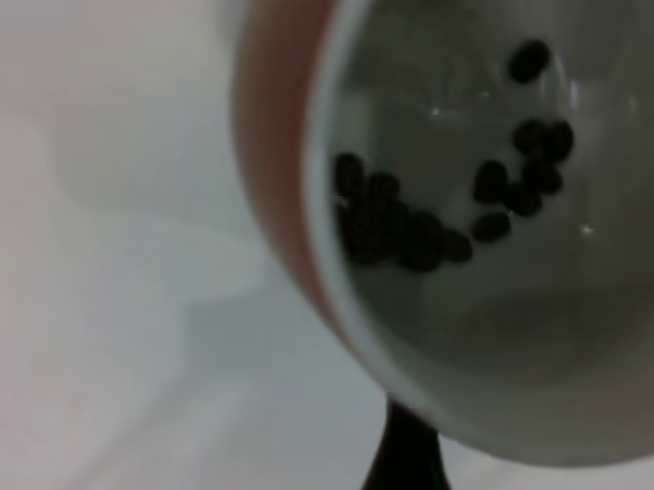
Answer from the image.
Operator: checking depth order, point <456, 466> or point <188, 50> nearer the camera?
Robot: point <188, 50>
Operator: What's the 3D distance point <188, 50> to point <228, 237>?
Robot: roughly 4.7 cm
Operator: Judging by depth only, is point <201, 348> nearer to the viewer than point <260, 15>? Yes or no?
Robot: no
Operator: Estimate how far point <456, 466> lies from point <260, 15> in the physical scene.
Robot: roughly 14.5 cm
Operator: Taking depth into account, what's the distance between point <32, 184> and point <89, 217>?
Robot: roughly 1.5 cm
